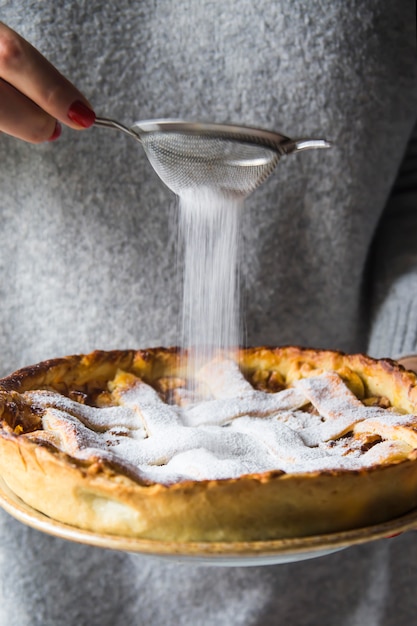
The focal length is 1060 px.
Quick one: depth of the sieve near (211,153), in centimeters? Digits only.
51.9

